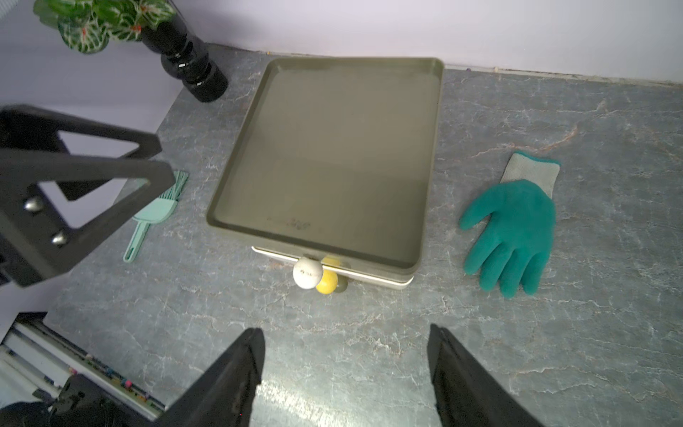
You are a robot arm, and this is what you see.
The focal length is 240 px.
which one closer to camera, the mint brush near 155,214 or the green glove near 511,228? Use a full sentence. When the mint brush near 155,214 and the green glove near 511,228 are compared by distance to the camera, the closer is the green glove.
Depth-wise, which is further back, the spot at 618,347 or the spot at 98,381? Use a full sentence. In this photo, of the spot at 618,347 and the spot at 98,381, the more distant one is the spot at 98,381.
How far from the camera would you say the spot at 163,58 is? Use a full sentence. Looking through the camera, the spot at 163,58 is about 50.1 cm away.
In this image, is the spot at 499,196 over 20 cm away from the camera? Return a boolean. True
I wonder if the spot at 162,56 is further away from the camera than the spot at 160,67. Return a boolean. False
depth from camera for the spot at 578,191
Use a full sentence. In camera coordinates, the spot at 578,191 has a depth of 37.0 cm.
